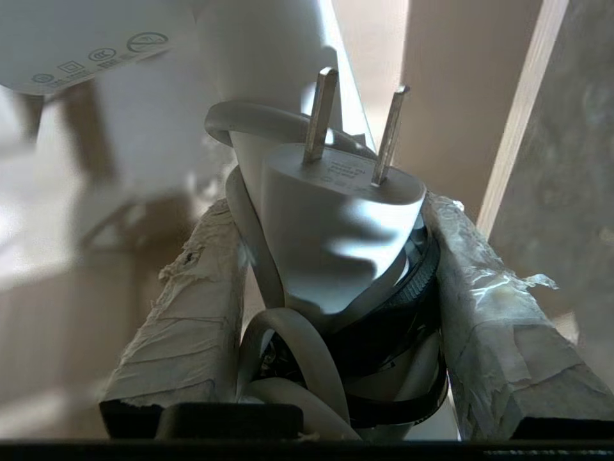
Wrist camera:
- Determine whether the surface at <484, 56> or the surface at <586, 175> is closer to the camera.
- Closer: the surface at <586, 175>
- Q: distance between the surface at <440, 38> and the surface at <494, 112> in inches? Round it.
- Somewhere around 4 inches.
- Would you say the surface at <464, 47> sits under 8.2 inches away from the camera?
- no
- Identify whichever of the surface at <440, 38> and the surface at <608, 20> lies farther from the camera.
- The surface at <440, 38>.
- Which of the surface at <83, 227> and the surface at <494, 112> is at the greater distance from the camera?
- The surface at <83, 227> is the farther one.
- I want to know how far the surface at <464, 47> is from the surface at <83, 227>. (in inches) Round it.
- Estimated: 17 inches.
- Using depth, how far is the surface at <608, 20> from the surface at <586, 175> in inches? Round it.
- roughly 4 inches
